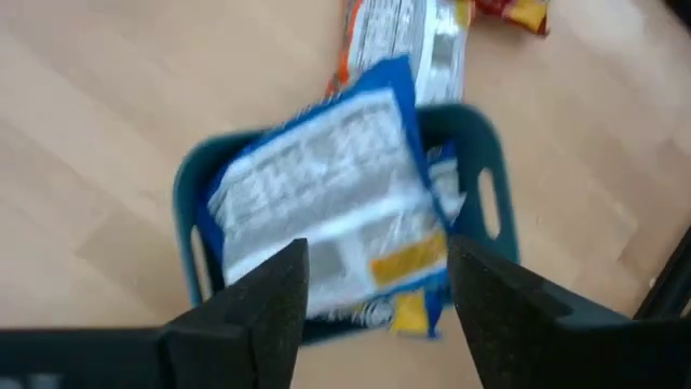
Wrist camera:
The straight-line distance between the gripper tips and the teal tray seen at 186,197 is 13.2 cm.
The remaining forward travel before the fingers are even with the blue-and-white packet seen at 323,195 is 7.0 cm.
Centering the tool tip on the blue-and-white packet seen at 323,195 calls for a sideways translation of 2.2 cm to the left.
